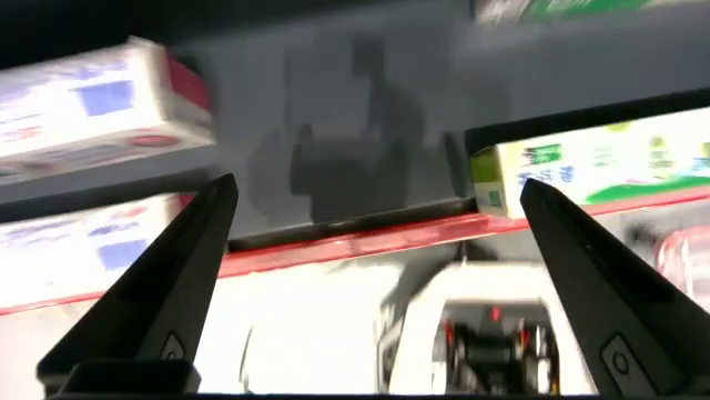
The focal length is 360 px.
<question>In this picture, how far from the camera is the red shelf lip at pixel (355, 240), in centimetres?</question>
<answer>24.4 cm.</answer>
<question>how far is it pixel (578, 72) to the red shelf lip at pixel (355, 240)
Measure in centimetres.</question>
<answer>It's about 17.9 cm.</answer>
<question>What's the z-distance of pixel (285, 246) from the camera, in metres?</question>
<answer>Estimated at 0.246 m.</answer>
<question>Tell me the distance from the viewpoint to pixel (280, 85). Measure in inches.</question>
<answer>I'd say 9.5 in.</answer>
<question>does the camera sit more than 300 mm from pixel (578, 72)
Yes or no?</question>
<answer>No.</answer>
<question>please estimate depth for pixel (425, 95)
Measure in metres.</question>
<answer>Approximately 0.237 m.</answer>
